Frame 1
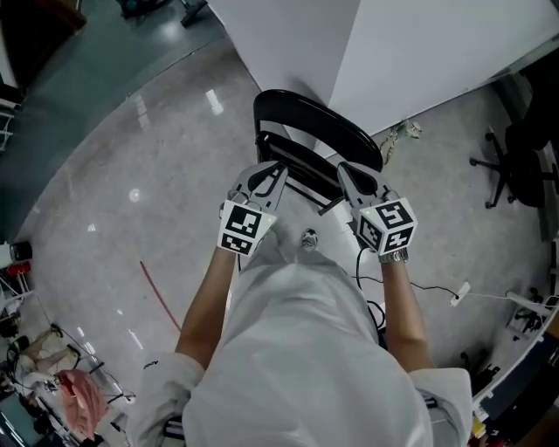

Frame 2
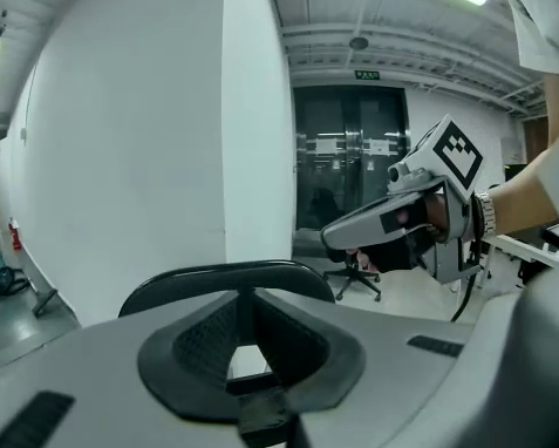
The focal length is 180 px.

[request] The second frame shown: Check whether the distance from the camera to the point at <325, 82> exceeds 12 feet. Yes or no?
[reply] No
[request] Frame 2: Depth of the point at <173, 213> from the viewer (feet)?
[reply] 1.0 feet
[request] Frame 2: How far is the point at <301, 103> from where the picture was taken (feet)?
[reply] 7.7 feet
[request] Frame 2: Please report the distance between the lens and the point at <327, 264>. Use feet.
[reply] 8.0 feet
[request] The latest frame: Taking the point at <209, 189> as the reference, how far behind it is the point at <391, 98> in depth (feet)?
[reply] 6.0 feet
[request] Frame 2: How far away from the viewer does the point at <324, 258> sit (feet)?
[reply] 8.7 feet
